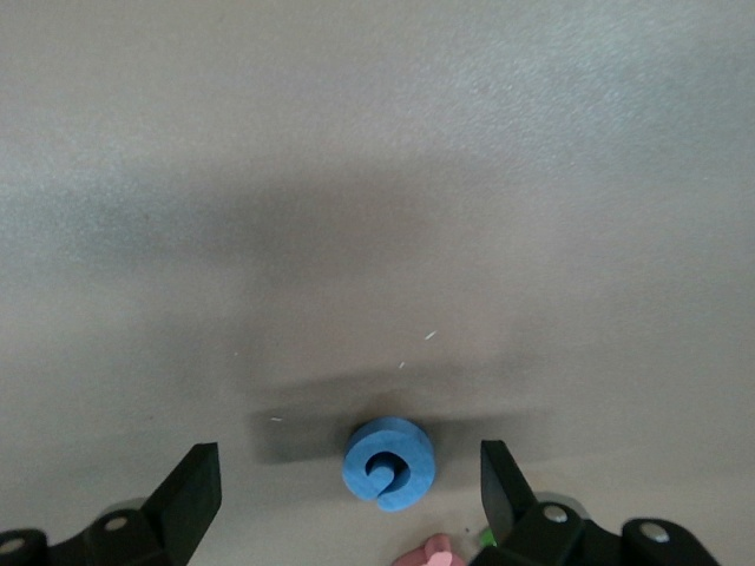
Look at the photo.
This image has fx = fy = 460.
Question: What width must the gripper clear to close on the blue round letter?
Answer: 32mm

